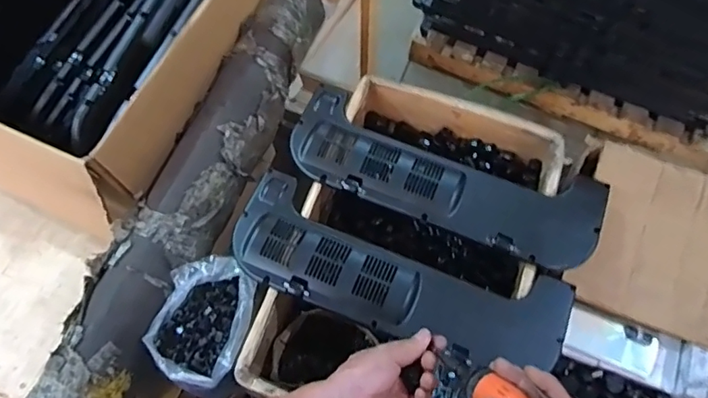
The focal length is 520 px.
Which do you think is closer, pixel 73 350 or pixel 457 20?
pixel 73 350

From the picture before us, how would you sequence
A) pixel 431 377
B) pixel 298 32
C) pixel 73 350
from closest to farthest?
1. pixel 431 377
2. pixel 73 350
3. pixel 298 32

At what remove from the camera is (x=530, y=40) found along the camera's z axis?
1.882 meters

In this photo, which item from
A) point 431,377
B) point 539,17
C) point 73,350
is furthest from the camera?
point 539,17

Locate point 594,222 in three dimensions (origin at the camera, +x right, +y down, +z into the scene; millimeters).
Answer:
(353, 34, 763)

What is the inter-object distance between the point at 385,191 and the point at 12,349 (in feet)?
2.277

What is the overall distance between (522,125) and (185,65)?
1.806ft

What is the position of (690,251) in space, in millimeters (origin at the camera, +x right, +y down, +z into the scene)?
(518, 80, 798)

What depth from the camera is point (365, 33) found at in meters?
1.447

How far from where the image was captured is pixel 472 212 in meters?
0.762

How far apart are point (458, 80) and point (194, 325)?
142.6 centimetres

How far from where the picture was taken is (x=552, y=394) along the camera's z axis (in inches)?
18.96

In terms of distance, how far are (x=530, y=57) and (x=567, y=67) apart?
0.198m

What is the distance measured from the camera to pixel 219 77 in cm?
88.6

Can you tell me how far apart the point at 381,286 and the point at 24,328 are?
2.122 ft

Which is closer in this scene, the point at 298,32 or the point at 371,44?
the point at 298,32

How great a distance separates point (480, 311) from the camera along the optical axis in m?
0.715

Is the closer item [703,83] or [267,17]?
[267,17]

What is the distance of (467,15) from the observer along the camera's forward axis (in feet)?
6.301

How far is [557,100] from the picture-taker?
1.832 m

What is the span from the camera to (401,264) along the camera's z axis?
2.421 feet

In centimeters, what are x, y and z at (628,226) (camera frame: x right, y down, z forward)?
(43.0, 4.4, 81.5)

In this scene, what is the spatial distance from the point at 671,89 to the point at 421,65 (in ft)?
2.711
